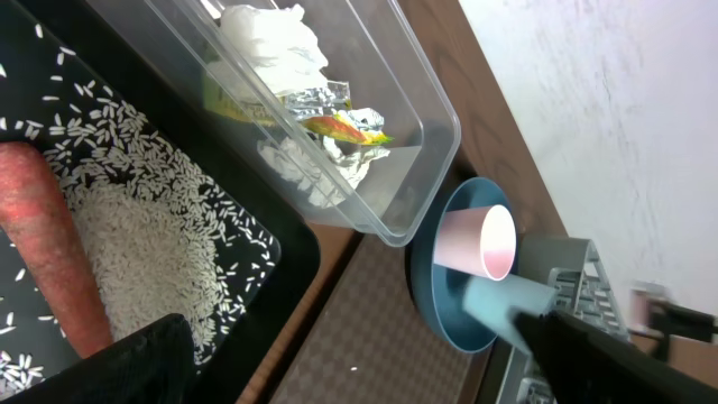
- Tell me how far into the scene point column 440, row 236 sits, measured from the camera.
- 385 mm
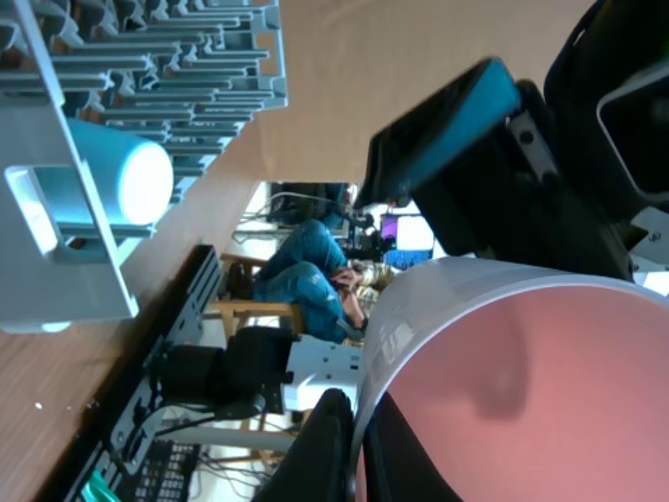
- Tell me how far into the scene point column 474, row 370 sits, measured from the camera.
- 133 mm
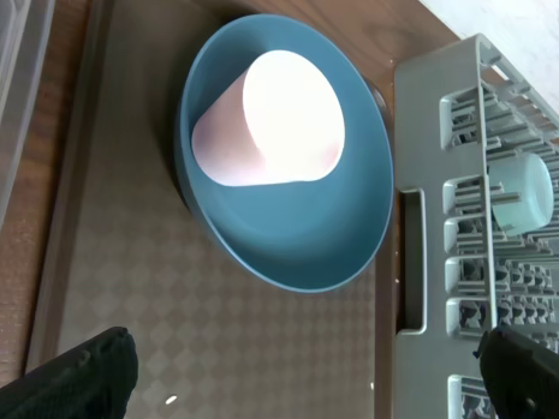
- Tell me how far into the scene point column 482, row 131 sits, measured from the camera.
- 373 mm
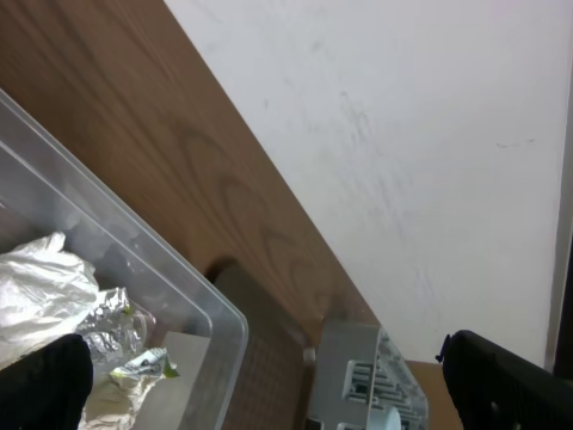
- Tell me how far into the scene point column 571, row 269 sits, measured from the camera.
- 702 mm
